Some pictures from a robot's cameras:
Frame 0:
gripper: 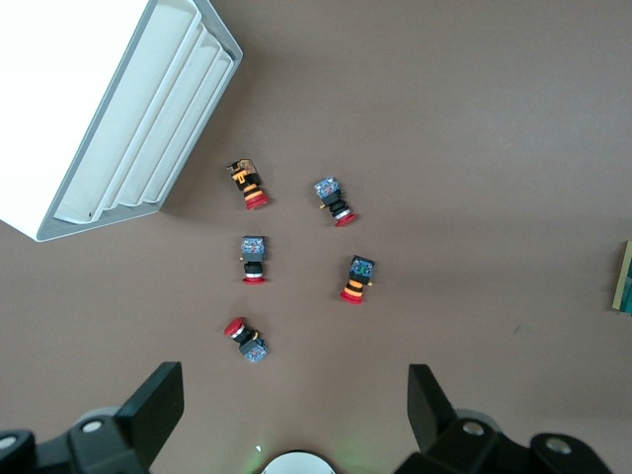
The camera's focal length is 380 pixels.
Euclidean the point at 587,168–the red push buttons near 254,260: 567 mm
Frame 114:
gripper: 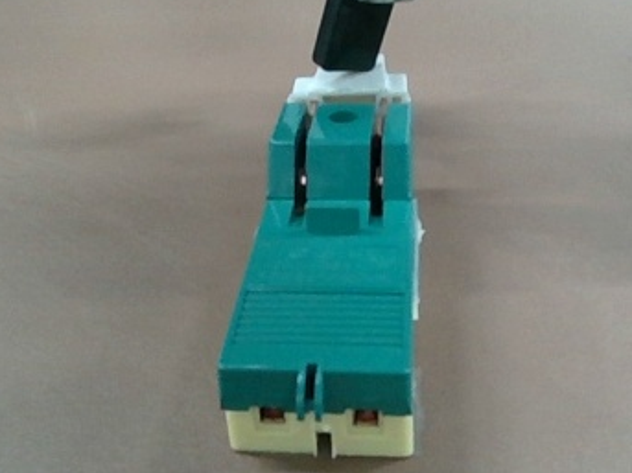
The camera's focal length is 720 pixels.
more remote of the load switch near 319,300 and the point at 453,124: the point at 453,124
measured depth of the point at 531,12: 447 mm
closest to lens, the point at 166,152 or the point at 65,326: the point at 65,326
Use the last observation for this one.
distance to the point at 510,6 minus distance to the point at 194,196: 180 mm
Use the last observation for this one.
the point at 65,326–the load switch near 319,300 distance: 89 mm
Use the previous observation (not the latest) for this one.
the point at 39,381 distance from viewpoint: 690 mm
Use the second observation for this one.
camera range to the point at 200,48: 415 mm
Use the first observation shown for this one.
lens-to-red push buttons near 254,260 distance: 625 mm
